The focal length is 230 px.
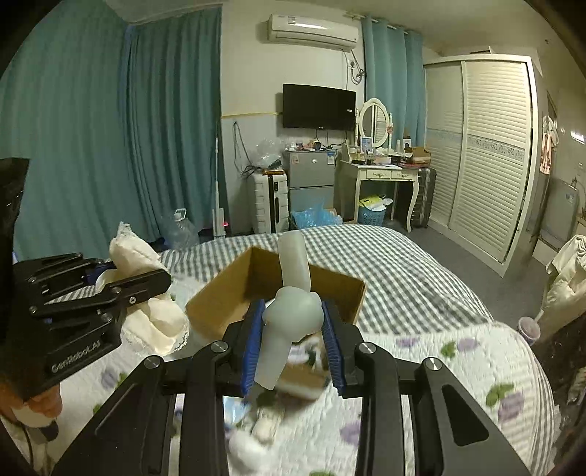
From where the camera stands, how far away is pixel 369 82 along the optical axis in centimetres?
180.2

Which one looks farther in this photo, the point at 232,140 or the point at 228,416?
the point at 232,140

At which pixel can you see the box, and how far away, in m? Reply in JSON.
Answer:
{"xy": [219, 293], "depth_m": 0.354}

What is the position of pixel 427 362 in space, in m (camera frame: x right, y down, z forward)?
(0.047, 0.040, 0.060)

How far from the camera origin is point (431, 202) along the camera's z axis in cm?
215.5

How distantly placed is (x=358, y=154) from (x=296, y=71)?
1.020 m

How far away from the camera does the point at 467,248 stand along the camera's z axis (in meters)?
1.818

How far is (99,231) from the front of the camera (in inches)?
45.60

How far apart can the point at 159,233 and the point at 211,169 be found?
85.7cm

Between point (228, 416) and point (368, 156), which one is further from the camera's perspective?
point (368, 156)

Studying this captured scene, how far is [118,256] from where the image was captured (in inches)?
4.68

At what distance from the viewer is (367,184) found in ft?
7.024

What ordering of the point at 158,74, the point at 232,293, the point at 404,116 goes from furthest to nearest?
the point at 404,116
the point at 158,74
the point at 232,293

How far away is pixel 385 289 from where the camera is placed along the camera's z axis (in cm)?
46.6

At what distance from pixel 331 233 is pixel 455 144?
2194mm

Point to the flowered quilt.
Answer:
(468,372)

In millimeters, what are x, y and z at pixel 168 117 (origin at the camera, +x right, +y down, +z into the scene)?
(-1133, -1177, 1599)

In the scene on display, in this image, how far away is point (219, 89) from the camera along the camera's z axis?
161.1cm

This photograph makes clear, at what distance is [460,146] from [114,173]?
327.0 centimetres
